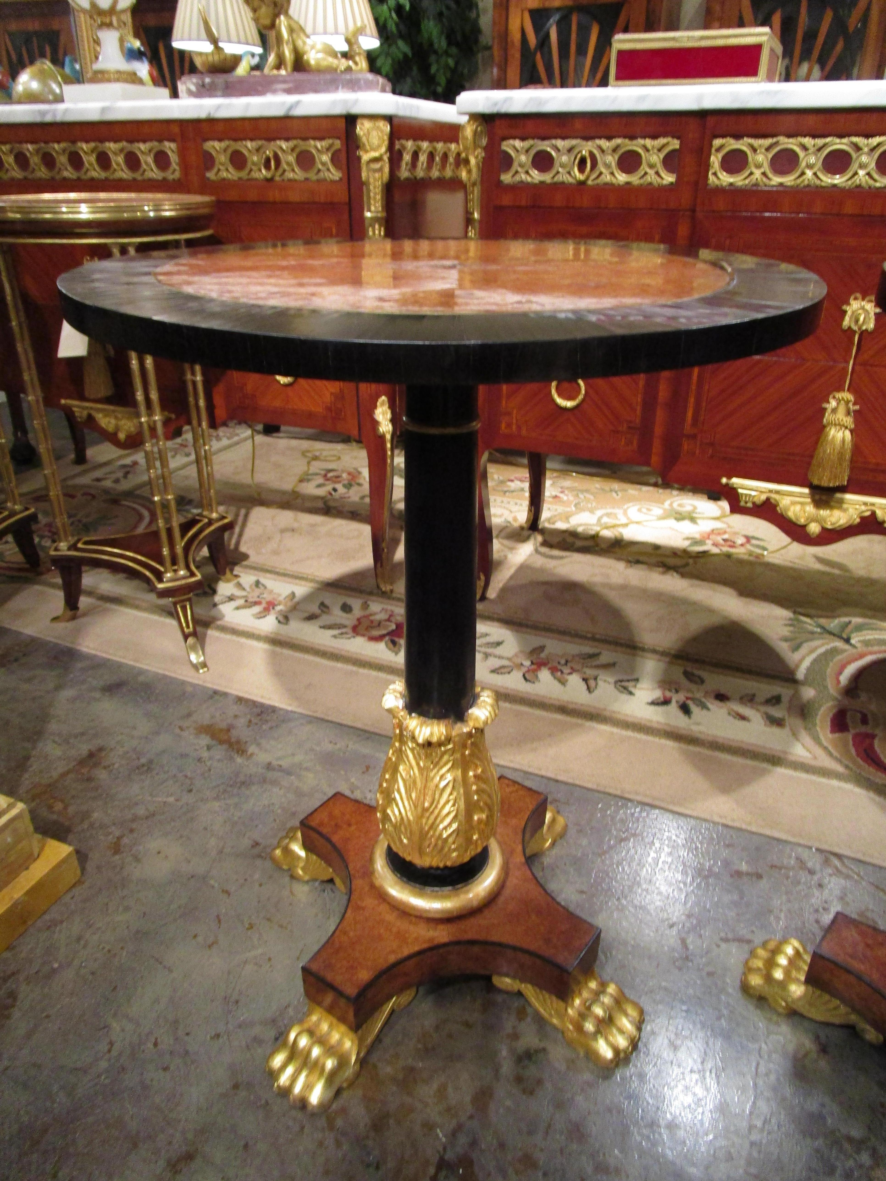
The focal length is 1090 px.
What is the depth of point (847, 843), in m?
1.286
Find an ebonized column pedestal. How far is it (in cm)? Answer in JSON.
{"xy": [440, 817], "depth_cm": 107.0}
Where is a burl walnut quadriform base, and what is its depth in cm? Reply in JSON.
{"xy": [437, 950], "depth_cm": 107.1}
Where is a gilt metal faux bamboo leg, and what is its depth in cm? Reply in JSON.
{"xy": [150, 461], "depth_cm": 160.6}
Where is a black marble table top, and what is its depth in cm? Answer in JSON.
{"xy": [442, 311], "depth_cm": 83.4}
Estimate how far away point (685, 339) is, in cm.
77.1
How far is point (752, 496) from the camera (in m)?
1.616
